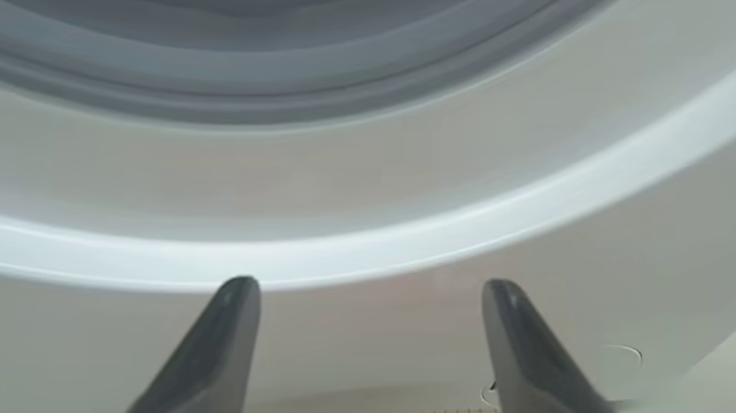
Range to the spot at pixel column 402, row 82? about 19.0cm
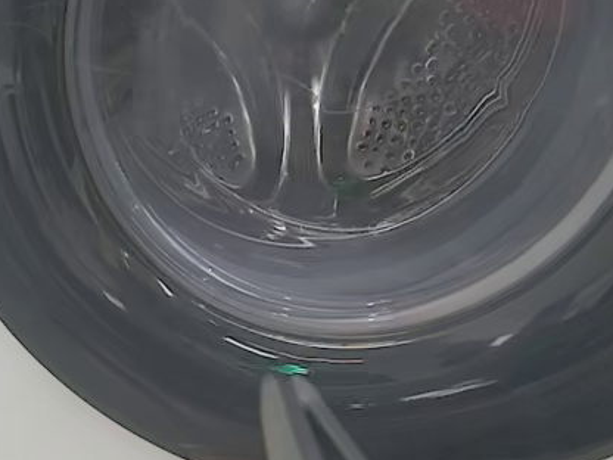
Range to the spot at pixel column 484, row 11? about 42.4cm
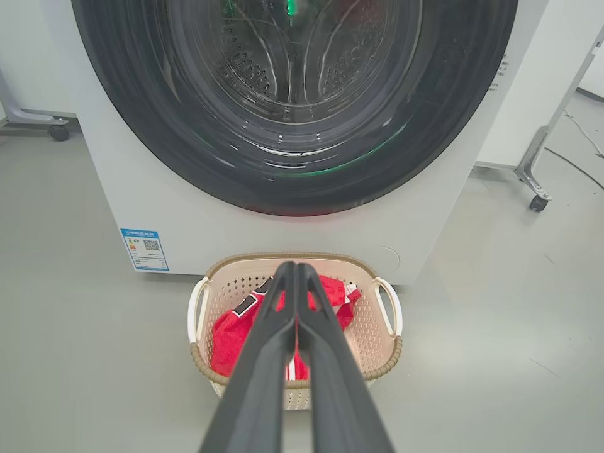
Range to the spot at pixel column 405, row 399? about 48.0cm
